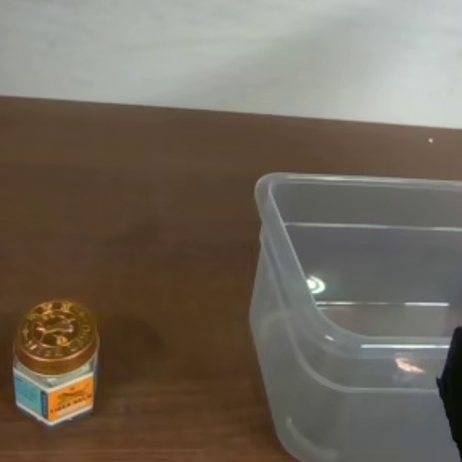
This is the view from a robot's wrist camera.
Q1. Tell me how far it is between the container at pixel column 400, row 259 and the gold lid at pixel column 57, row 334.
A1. ~0.226m

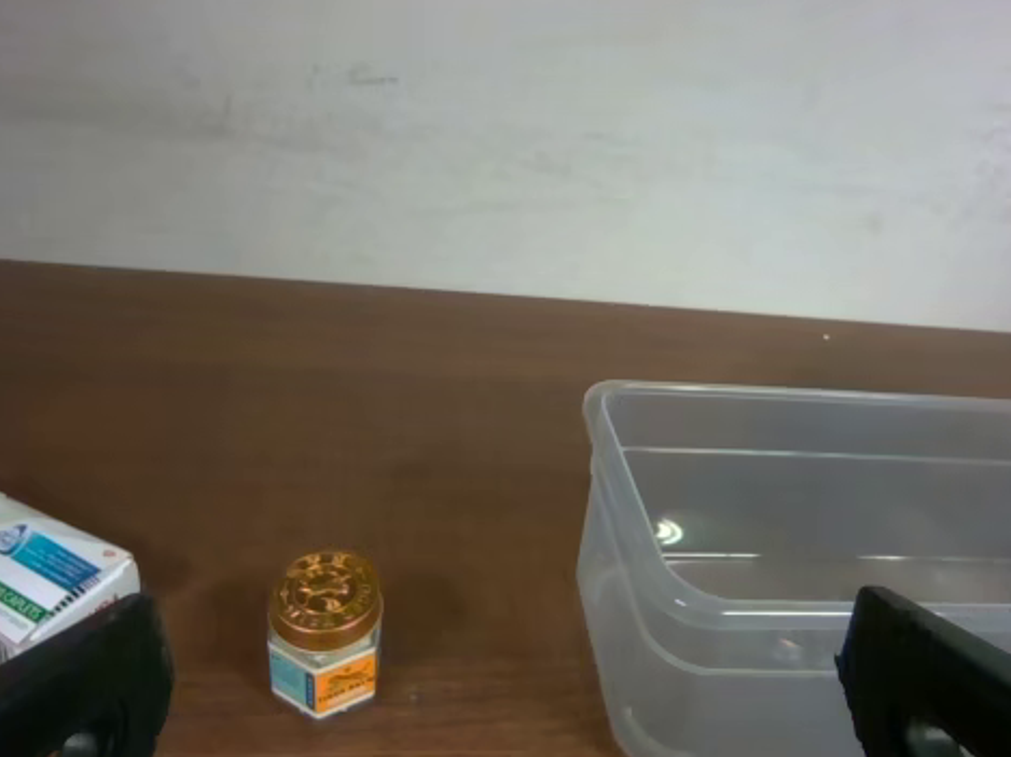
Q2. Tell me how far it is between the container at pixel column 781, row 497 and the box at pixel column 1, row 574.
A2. ~0.337m

